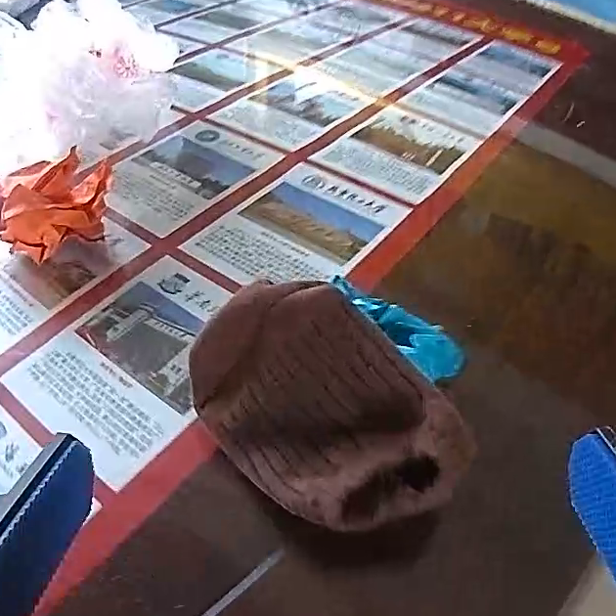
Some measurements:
In reality, the brown cloth near [306, 395] is 2.4 in wide.
In the depth comparison of the brown cloth near [306, 395] and the orange paper, the closer one is the brown cloth.
In the real world, the longest dimension of the brown cloth near [306, 395] is about 3.4 in.
The 3D distance between the brown cloth near [306, 395] and the orange paper near [34, 205] comes to 5.8 in.
